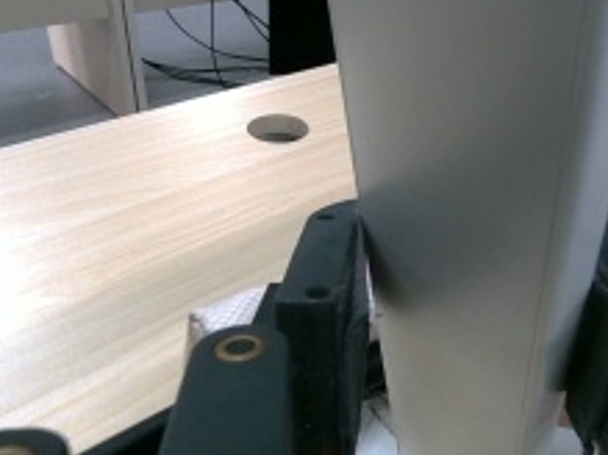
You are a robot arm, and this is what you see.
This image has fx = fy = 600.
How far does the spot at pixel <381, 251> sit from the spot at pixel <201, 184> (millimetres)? ~348 mm.
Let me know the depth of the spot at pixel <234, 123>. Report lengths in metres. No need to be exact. ~0.51 m.
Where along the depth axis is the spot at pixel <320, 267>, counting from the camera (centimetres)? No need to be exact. ~8 cm.
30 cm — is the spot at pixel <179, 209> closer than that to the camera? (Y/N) N.
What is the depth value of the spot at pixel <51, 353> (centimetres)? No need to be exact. ~31 cm.
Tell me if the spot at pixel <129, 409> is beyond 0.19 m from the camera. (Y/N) Y.
